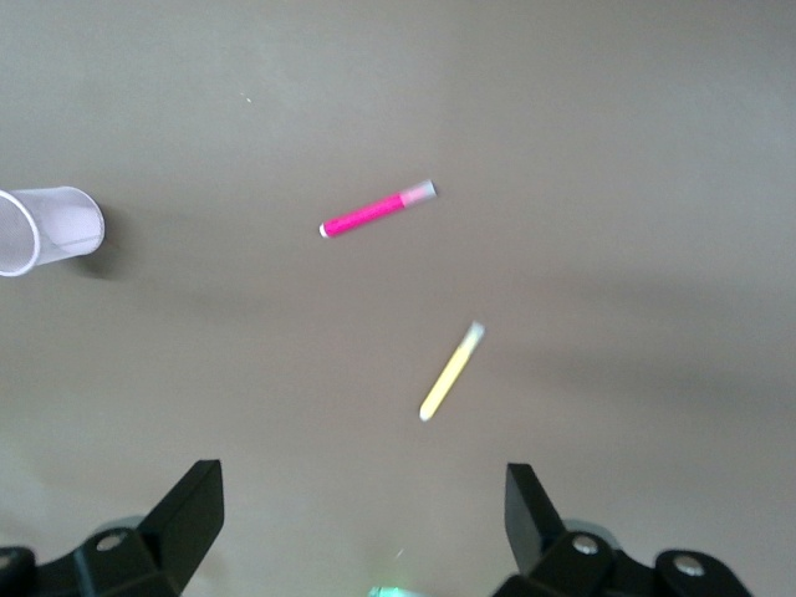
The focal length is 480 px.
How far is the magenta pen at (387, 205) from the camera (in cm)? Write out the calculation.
Real size: about 13.5 cm
Edges: (320, 233), (433, 187)
Size in pixels = sqrt((433 - 320)^2 + (233 - 187)^2) = 122 px
Depth = focal length * real size / size in pixels = 480 * 13.5 / 122 = 53.1 cm
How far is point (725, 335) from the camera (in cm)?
51.1
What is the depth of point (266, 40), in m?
0.495
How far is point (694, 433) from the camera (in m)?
0.545
